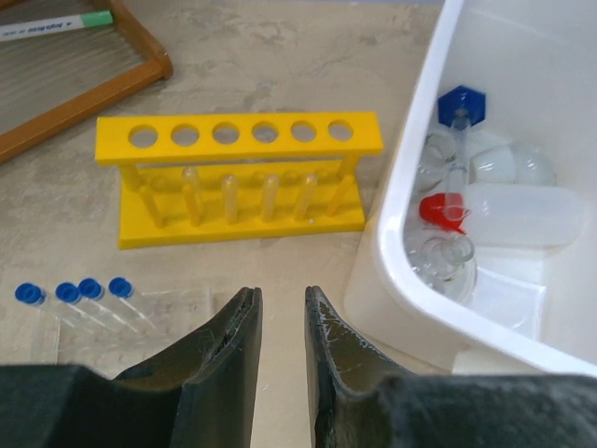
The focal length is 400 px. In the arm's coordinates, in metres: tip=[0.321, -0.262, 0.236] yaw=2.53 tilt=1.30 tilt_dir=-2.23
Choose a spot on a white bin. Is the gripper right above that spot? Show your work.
White bin: at (578, 64)
Where the gripper would land: (251, 366)
Gap right in the picture ~ 0.287 m
Gap up in the picture ~ 0.263 m
Picture right, in the arm's axes = (cos(yaw), sin(yaw)) = (cos(2.53), sin(2.53)) = (-0.819, 0.574)
Picture up, in the arm's axes = (-sin(yaw), cos(yaw)) = (-0.574, -0.819)
Move = gap right * picture right + gap up * picture up = 0.287 * (-0.819, 0.574) + 0.263 * (-0.574, -0.819) = (-0.386, -0.051) m
New position = tip + move = (0.321, -0.262) + (-0.386, -0.051) = (-0.065, -0.313) m
Distance to move = sqrt((-0.386)**2 + (-0.051)**2) = 0.389 m
Lined up (within 0.02 m)? 0.389 >= 0.02, so no
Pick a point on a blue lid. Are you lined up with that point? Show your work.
Blue lid: at (68, 294)
Where the gripper would land: (251, 366)
Gap right in the picture ~ -0.129 m
Gap up in the picture ~ 0.033 m
Picture right, in the arm's axes = (cos(yaw), sin(yaw)) = (cos(2.53), sin(2.53)) = (-0.819, 0.574)
Picture up, in the arm's axes = (-sin(yaw), cos(yaw)) = (-0.574, -0.819)
Move = gap right * picture right + gap up * picture up = -0.129 * (-0.819, 0.574) + 0.033 * (-0.574, -0.819) = (0.087, -0.101) m
New position = tip + move = (0.321, -0.262) + (0.087, -0.101) = (0.408, -0.363) m
Distance to move = sqrt(0.087**2 + (-0.101)**2) = 0.133 m
Lined up (within 0.02 m)? 0.133 >= 0.02, so no
